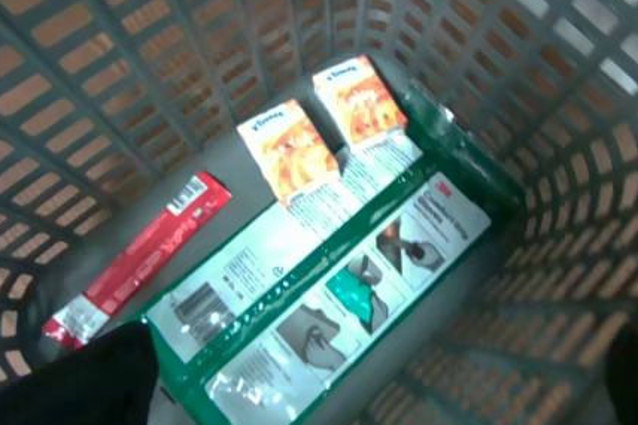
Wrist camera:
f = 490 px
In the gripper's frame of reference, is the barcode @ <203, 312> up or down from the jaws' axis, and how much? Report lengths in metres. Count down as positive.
0.170
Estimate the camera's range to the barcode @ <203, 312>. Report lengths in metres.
0.351
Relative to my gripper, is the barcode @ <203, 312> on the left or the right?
left
